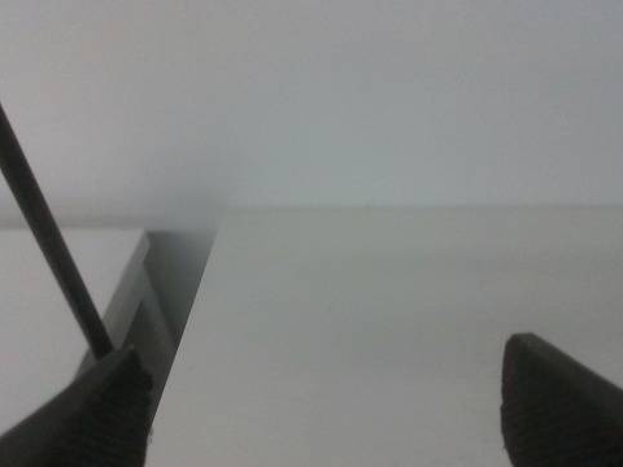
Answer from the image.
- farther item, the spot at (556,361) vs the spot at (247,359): The spot at (247,359)
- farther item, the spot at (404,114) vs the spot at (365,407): The spot at (404,114)
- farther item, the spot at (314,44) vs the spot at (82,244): The spot at (82,244)
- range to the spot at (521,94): 58.6 cm
